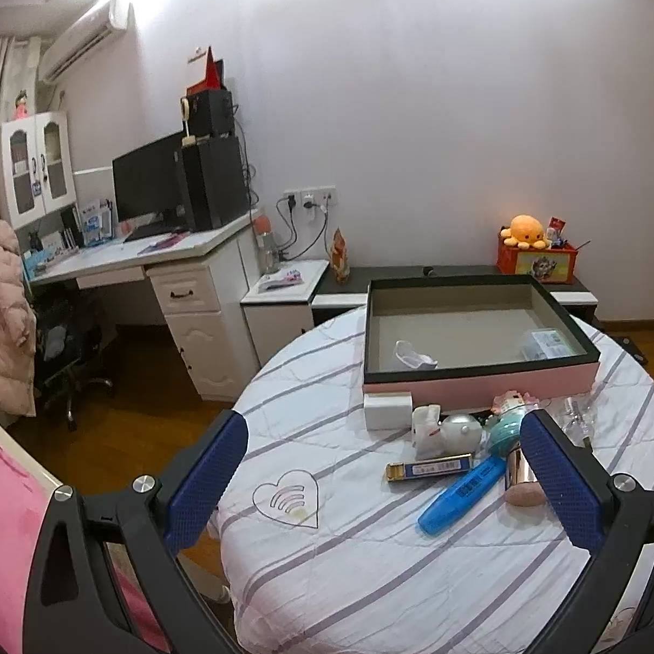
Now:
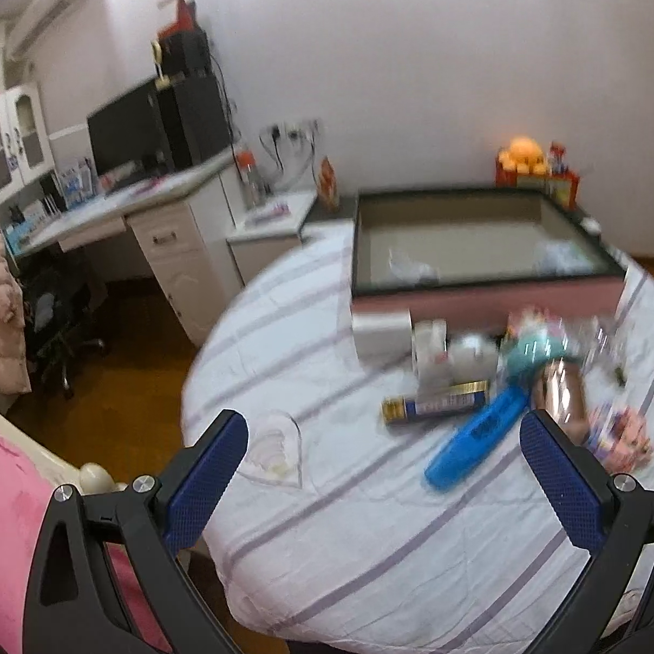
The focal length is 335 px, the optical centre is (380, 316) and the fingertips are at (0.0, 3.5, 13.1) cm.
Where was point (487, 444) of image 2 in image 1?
[470, 500]
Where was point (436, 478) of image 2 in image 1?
[427, 526]
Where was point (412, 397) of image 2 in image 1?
[411, 462]
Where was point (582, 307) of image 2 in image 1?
[558, 388]
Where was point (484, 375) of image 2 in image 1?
[470, 448]
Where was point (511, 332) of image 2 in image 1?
[495, 411]
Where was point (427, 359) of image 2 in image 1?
[424, 433]
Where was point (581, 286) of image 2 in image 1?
[560, 368]
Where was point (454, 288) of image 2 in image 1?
[450, 372]
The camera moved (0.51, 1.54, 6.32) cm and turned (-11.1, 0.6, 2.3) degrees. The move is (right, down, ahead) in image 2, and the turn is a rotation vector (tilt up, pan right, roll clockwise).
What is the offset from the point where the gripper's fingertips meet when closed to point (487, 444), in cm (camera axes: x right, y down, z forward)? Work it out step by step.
Match in image 1: (470, 500)
Lens distortion: too large to triangulate
Depth ≈ 20.5 cm
Right of the camera ≈ 7.2 cm
Down from the camera ≈ 8.6 cm
From the fingertips = (right, down, depth) - fingertips = (7.2, 8.6, 20.5) - (0.0, 3.5, 13.1) = (7.2, 5.1, 7.4) cm
If I closed now, would that point be between the fingertips? no
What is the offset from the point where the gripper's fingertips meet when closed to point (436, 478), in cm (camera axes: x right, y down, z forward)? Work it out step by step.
Match in image 1: (427, 526)
Lens distortion: too large to triangulate
Depth ≈ 19.2 cm
Right of the camera ≈ 3.5 cm
Down from the camera ≈ 10.3 cm
From the fingertips = (right, down, depth) - fingertips = (3.5, 10.3, 19.2) - (0.0, 3.5, 13.1) = (3.5, 6.8, 6.1) cm
If I closed now, would that point be between the fingertips? no
